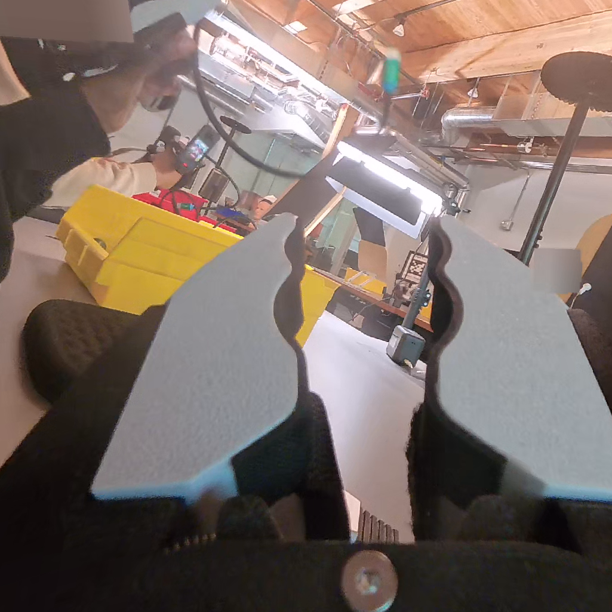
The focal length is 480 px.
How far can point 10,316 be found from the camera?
412mm

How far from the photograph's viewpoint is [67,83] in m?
0.393

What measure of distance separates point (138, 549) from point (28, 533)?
0.55 inches

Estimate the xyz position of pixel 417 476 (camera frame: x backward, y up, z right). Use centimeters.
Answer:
(-35.4, -12.0, 8.4)

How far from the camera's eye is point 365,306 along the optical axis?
308.4 centimetres

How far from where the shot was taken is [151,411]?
7.8 centimetres

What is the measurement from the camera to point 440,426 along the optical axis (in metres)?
0.072

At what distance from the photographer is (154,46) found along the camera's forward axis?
381mm

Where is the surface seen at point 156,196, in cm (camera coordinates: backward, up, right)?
(-162.7, 37.5, -47.3)

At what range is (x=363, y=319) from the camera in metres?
3.176

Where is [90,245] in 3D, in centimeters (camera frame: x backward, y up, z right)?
(-53.1, 6.8, -21.7)

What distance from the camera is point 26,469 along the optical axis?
7.3cm

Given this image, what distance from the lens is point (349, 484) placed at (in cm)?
34.5
